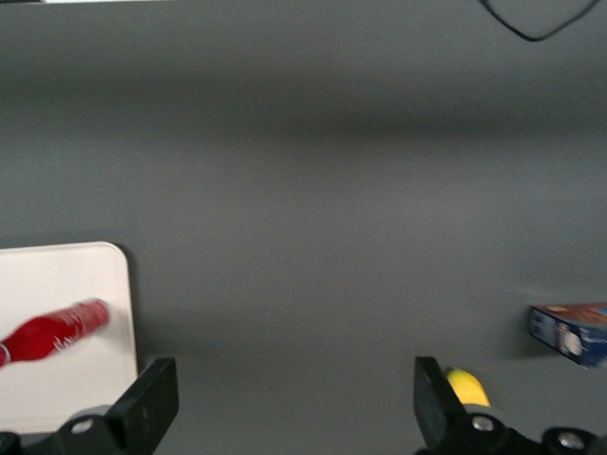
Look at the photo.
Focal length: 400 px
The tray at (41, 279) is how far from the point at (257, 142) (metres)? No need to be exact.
0.37
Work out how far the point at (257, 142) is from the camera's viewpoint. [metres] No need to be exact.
0.57
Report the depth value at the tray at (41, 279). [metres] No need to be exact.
0.59
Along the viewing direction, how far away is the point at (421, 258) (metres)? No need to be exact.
0.56
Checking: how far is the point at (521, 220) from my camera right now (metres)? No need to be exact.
0.56
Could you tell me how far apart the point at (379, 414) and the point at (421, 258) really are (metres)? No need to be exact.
0.23
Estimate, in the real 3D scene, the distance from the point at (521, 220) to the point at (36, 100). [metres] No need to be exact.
0.71
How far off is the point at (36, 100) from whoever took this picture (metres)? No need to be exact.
0.58
